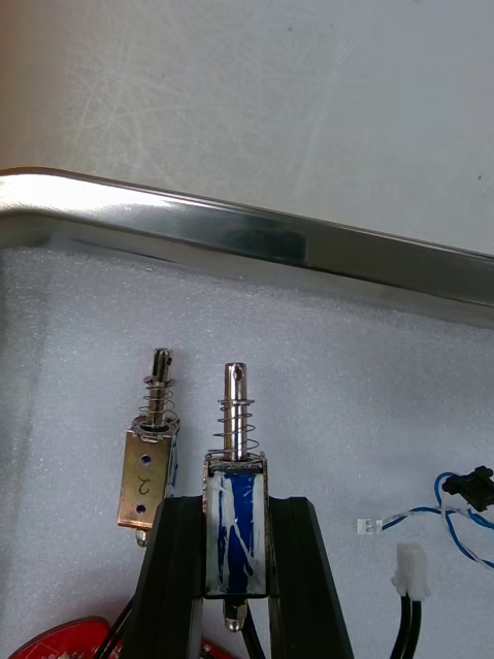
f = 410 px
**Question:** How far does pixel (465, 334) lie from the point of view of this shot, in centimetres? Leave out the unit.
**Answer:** 12.7

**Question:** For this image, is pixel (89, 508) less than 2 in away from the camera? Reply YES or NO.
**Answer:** NO

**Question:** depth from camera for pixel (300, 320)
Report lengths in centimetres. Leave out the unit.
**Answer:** 12.8

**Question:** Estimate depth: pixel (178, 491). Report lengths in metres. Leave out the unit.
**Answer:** 0.136

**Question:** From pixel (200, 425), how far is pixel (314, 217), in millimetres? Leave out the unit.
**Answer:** 76

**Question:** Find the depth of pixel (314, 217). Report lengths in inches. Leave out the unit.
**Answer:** 5.0

